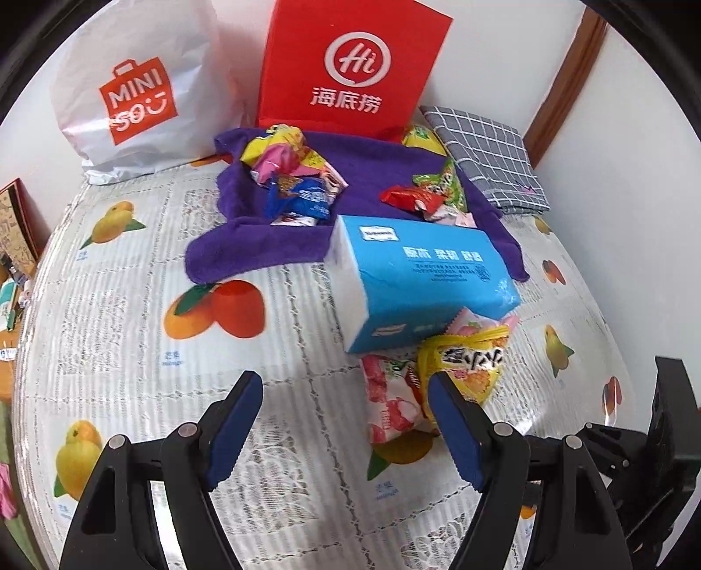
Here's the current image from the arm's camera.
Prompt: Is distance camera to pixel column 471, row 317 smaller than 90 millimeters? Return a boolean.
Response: false

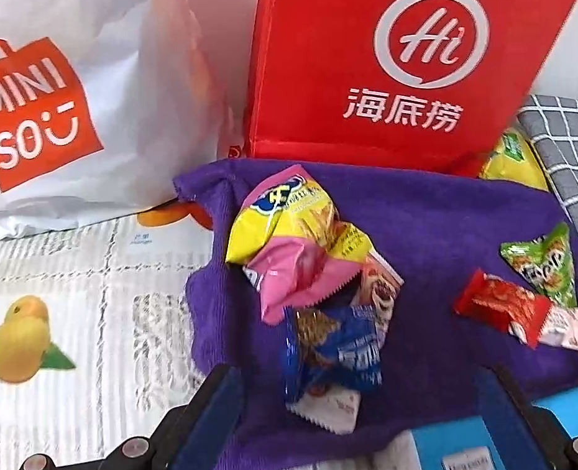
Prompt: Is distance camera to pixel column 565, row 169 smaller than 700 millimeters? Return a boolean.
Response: true

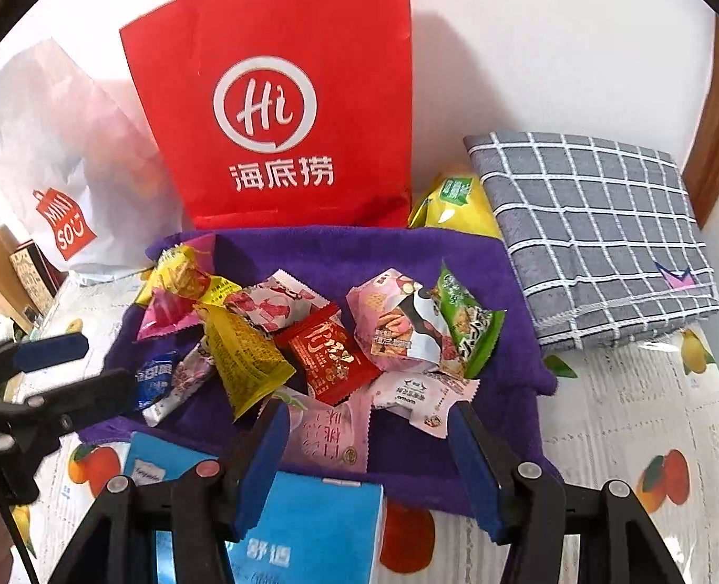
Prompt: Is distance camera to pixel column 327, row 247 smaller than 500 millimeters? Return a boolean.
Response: true

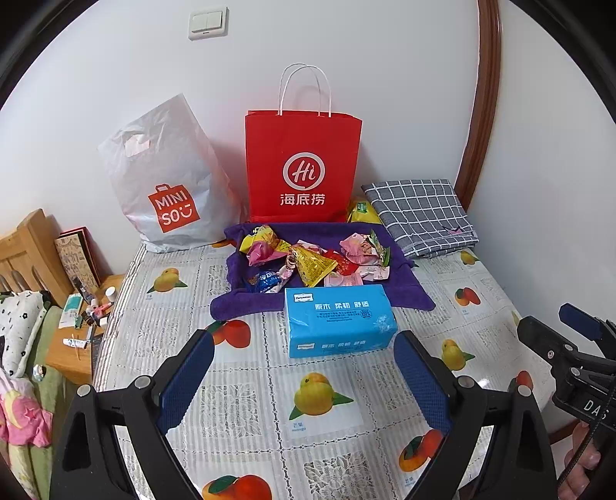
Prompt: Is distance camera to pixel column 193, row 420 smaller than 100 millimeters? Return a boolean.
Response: false

